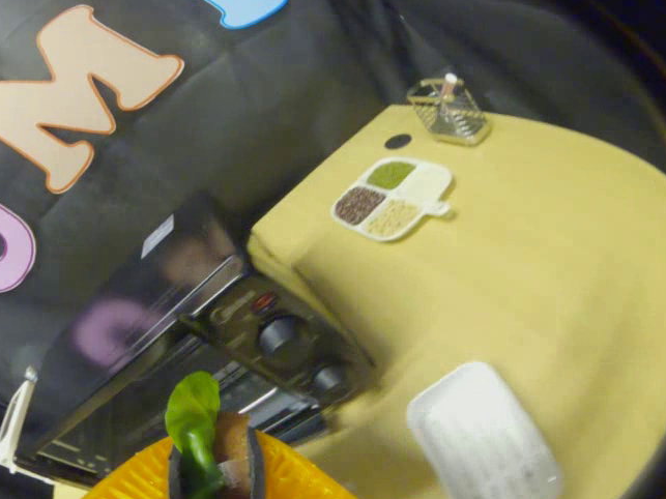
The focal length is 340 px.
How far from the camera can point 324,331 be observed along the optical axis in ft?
0.716

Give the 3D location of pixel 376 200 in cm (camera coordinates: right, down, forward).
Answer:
(6.6, -8.2, 49.0)

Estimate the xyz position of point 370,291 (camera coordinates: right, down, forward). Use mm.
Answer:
(44, 53, 388)

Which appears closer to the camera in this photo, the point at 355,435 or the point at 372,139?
the point at 355,435

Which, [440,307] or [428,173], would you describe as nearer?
[440,307]

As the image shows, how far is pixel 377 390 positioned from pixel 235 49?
26.04 inches

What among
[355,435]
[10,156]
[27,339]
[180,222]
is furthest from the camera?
[27,339]

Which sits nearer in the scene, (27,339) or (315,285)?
(315,285)

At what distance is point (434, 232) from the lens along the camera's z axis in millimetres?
402

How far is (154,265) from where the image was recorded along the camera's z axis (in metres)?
0.262

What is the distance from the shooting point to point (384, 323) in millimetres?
344

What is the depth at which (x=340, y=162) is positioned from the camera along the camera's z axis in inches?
26.02

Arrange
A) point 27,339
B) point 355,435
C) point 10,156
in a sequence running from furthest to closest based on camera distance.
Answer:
point 27,339 → point 10,156 → point 355,435

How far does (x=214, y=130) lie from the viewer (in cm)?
58.3

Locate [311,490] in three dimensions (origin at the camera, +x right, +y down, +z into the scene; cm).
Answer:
(0.1, 8.2, 7.9)

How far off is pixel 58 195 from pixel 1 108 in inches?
10.10

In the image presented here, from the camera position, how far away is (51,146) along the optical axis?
0.443 metres

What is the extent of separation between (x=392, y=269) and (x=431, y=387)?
0.630ft

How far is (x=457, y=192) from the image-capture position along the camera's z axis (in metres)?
0.429

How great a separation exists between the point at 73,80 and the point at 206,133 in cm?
28.8

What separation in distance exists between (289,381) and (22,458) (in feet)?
0.937

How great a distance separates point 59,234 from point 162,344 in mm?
573

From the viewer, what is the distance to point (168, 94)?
0.512m
